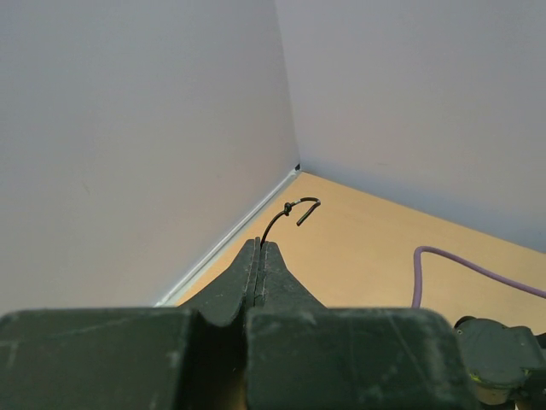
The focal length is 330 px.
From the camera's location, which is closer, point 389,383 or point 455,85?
point 389,383

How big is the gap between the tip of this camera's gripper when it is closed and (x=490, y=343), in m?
0.258

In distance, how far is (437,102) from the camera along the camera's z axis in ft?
2.110

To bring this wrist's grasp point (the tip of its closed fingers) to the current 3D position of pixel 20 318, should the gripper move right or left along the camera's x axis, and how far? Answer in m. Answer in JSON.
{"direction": "left", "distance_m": 0.020}

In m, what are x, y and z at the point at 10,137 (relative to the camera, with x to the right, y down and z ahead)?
(-0.349, -0.096, 0.435)

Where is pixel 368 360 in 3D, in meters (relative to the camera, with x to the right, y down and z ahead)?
(0.009, 0.014, 0.031)

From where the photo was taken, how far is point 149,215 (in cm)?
65.7

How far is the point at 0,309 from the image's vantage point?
0.501 meters

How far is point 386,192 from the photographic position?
86.8 centimetres

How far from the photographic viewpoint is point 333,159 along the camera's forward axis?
91.4 centimetres

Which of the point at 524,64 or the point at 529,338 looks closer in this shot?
the point at 529,338

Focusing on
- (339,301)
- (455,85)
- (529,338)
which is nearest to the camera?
(529,338)

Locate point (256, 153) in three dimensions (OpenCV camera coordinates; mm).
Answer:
(-48, -143, 846)

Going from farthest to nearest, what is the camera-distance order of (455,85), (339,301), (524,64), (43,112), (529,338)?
1. (339,301)
2. (455,85)
3. (524,64)
4. (43,112)
5. (529,338)

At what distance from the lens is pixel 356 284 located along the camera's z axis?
710mm

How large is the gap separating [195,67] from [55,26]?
0.766 ft

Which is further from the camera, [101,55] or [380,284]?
[380,284]

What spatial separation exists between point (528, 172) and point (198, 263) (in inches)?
28.41

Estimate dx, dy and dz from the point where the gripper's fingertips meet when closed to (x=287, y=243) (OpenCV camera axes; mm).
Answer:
(34, 65, 670)

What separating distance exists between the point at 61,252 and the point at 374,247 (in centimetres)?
62.2

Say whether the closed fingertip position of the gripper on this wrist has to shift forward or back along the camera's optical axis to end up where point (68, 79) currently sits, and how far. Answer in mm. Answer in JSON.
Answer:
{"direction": "forward", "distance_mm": 313}

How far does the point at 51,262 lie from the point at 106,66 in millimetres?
322

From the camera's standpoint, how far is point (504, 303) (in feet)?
2.050

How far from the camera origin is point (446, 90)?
62.0cm

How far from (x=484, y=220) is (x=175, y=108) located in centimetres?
69.7

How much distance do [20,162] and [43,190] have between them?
0.051 metres

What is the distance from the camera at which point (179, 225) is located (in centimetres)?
73.0
